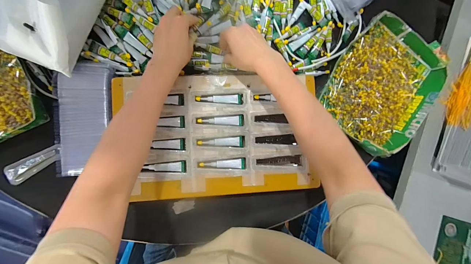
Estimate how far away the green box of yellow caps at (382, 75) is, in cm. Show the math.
Edge pixels: (436, 42), (364, 149)
True size: about 28.1 cm
Size in the image = sqrt((436 - 364)^2 + (149 - 42)^2) = 129 px
Focal length: about 210 px
Depth = focal length * true size / size in the image = 210 * 28.1 / 129 = 45.7 cm
